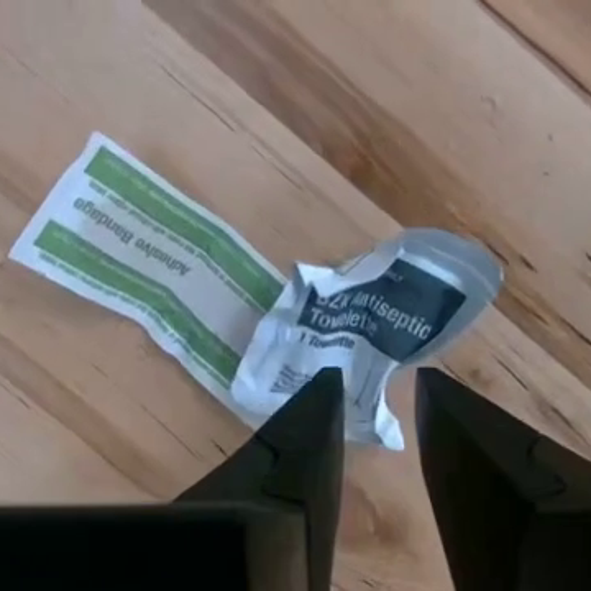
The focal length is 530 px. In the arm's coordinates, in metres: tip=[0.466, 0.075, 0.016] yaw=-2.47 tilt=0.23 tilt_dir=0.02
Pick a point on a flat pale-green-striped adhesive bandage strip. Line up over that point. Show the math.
Flat pale-green-striped adhesive bandage strip: pixel (150, 247)
Going straight down, the gripper lands at: (390, 369)
Gap right in the picture ≈ -0.059 m
Gap up in the picture ≈ 0.025 m
Picture right, in the arm's axes = (cos(yaw), sin(yaw)) = (cos(-2.47), sin(-2.47)) = (-0.783, -0.622)
Picture up, in the arm's axes = (-sin(yaw), cos(yaw)) = (0.622, -0.783)
Move = gap right * picture right + gap up * picture up = -0.059 * (-0.783, -0.622) + 0.025 * (0.622, -0.783) = (0.062, 0.017) m
Goal = tip + move = (0.466, 0.075) + (0.062, 0.017) = (0.528, 0.092) m
Distance to move = sqrt(0.062^2 + 0.017^2) = 0.064 m
Lined up before moving (within 0.02 m)? 0.064 >= 0.02, so no
